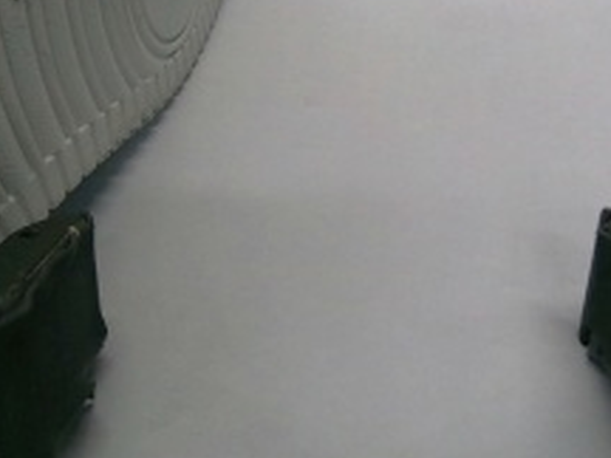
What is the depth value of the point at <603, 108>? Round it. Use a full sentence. The distance from the camera to the point at <603, 108> comes out to 14 cm.
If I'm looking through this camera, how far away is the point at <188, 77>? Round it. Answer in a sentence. The z-distance from the camera to the point at <188, 77> is 15 cm.
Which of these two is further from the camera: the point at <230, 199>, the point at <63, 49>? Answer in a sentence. Of the two, the point at <230, 199> and the point at <63, 49>, the farther is the point at <230, 199>.
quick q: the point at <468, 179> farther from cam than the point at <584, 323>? Yep
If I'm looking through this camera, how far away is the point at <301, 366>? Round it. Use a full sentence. The distance from the camera to the point at <301, 366> comes out to 10 cm.
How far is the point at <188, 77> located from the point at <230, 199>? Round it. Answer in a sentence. The 3D distance between the point at <188, 77> and the point at <230, 199> comes to 4 cm.
